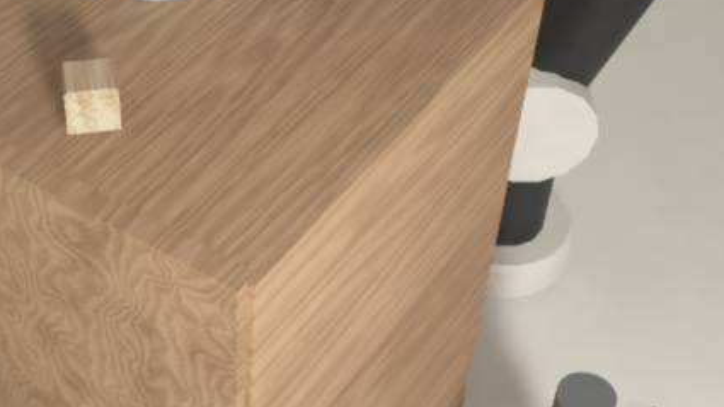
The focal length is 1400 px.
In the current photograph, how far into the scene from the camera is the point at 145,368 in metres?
0.625

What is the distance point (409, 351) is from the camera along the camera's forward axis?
31.09 inches

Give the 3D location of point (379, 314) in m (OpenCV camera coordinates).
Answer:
(0.008, 0.056, 0.711)

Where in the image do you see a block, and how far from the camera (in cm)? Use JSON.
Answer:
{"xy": [91, 96], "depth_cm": 59.8}

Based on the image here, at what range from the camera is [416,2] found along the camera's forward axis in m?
0.699

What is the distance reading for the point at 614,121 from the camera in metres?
1.233

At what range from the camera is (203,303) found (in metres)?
0.569

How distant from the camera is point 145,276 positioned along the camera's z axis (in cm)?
58.1

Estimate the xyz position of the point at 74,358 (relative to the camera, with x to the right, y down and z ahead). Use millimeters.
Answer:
(-137, 74, 657)

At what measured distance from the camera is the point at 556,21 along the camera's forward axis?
93.5cm

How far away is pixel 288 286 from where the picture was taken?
1.925 feet
